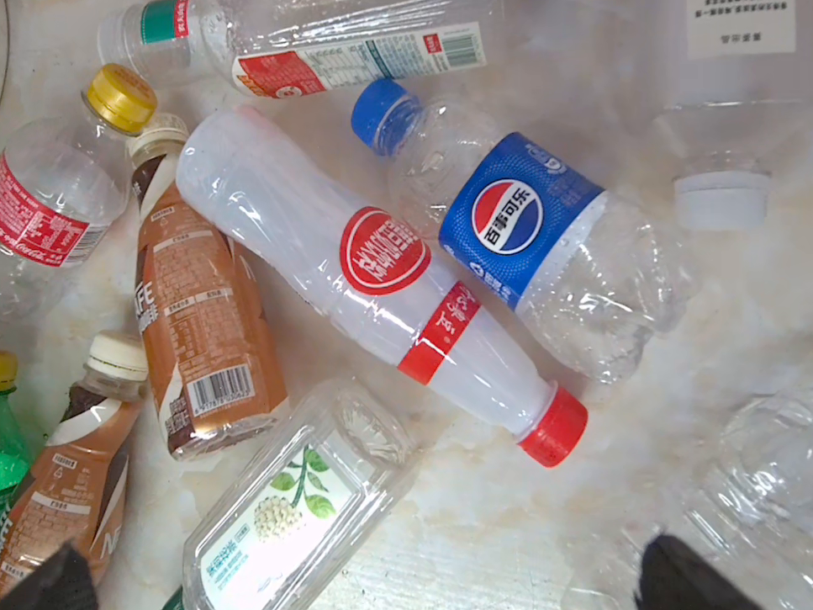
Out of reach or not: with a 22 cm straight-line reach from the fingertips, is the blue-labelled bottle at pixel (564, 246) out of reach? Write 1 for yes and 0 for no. 0
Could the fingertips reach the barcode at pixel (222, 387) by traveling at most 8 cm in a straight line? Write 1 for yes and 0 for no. 0
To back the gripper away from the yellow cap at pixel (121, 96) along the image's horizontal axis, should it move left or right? right
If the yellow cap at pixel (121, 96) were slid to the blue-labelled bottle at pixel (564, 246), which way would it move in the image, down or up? down
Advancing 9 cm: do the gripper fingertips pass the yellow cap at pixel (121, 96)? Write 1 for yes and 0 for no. 0
